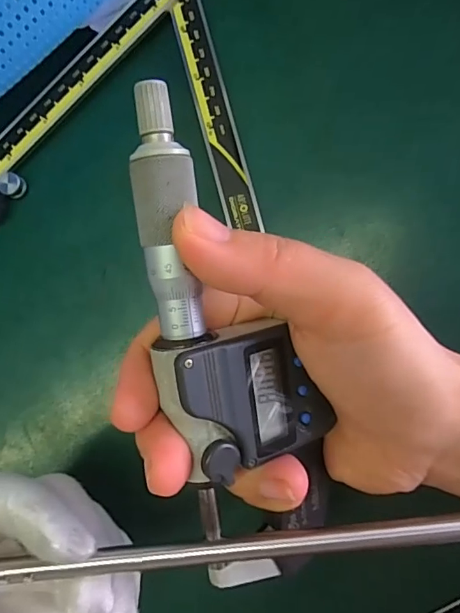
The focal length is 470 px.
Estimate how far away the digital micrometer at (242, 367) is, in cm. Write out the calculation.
Edge pixels: (152, 79), (293, 572)
Real span: about 15.7 cm
Span in pixels = sqrt((293 - 152)^2 + (572 - 79)^2) = 513 px
Distance = focal length * real span / span in pixels = 470 * 15.7 / 513 = 14.4 cm
